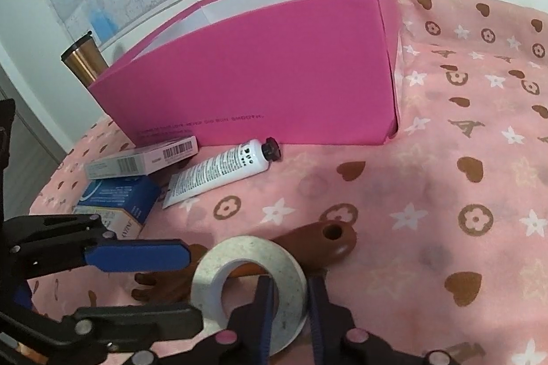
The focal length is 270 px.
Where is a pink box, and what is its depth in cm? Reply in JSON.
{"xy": [289, 57], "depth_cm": 13.6}
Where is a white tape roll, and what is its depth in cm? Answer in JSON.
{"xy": [237, 251], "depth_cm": 12.9}
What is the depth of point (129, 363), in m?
0.06
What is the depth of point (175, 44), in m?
0.14
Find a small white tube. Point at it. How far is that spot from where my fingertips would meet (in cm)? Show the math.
Where the fingertips would meet: at (293, 293), depth ≈ 12.9 cm
Small white tube: at (252, 157), depth ≈ 17.8 cm
Ahead = object depth − fingertip depth = 17.8 − 12.9 = 4.9 cm
Right of the fingertips ≈ -2.7 cm
Down from the fingertips ≈ -7.7 cm
Total distance = √(ahead² + right² + down²) = √(4.9² + (-2.7)² + (-7.7)²) = 9.5 cm
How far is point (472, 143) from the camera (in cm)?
14.8
